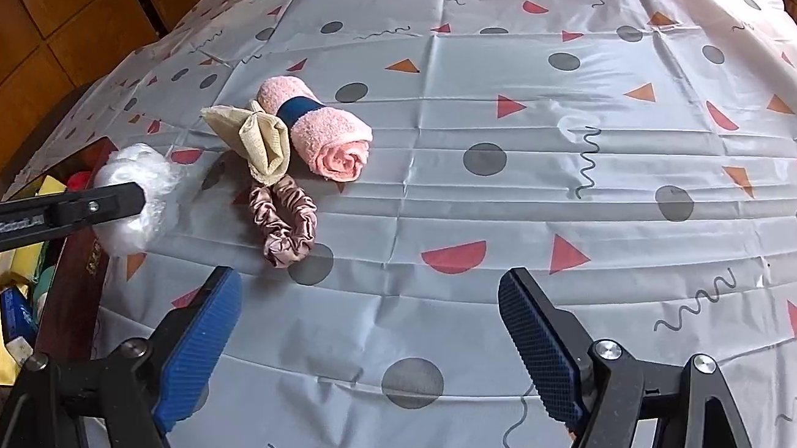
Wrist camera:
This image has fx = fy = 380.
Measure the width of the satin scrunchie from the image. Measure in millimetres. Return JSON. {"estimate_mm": 40}
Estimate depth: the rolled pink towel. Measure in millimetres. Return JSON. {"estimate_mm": 254}
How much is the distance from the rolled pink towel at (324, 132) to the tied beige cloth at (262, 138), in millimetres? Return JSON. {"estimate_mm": 44}
